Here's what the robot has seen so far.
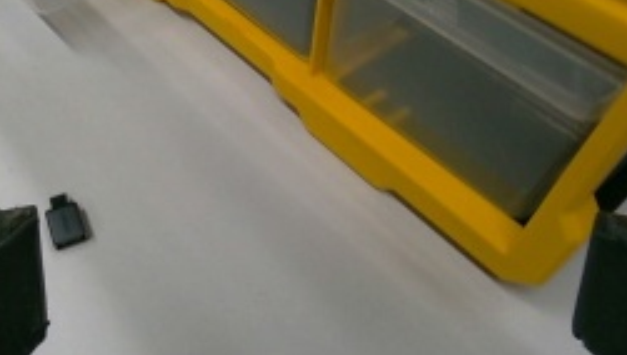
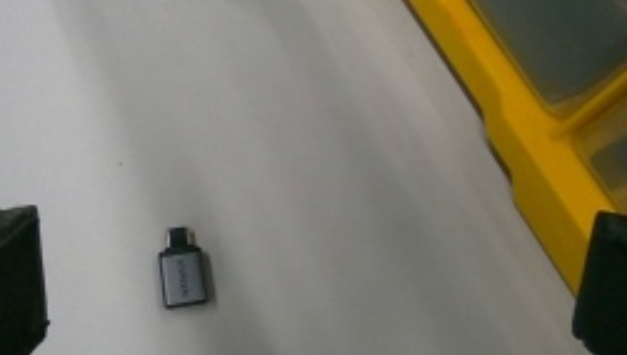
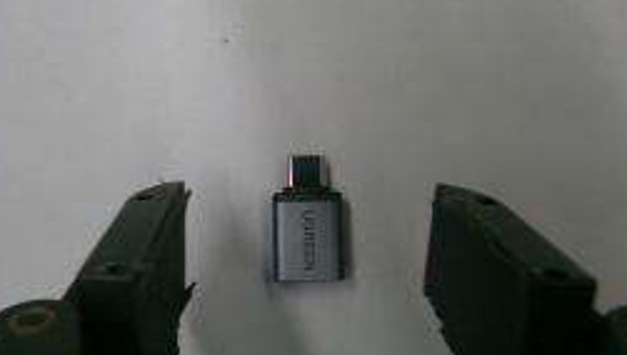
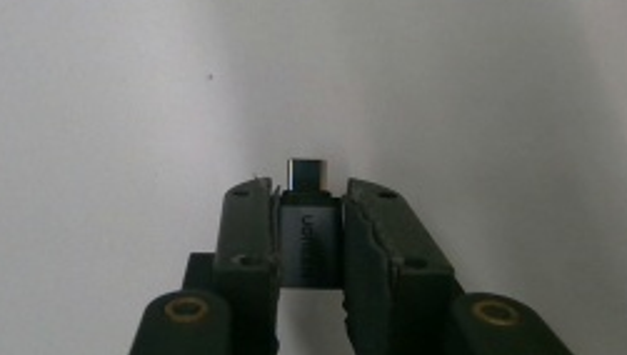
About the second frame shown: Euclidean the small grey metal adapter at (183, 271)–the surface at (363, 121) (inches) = 3.6
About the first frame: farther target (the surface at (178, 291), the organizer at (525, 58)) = surface at (178, 291)
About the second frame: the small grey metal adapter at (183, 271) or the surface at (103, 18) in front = small grey metal adapter at (183, 271)
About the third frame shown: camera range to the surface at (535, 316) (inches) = 2.7
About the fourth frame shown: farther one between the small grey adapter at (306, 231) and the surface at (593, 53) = surface at (593, 53)
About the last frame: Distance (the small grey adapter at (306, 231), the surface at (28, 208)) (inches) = 3.1
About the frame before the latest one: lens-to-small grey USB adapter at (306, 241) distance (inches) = 4.4
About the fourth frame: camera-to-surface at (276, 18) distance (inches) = 5.6
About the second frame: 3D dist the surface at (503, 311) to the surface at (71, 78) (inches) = 7.1
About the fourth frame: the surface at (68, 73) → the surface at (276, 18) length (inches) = 2.2
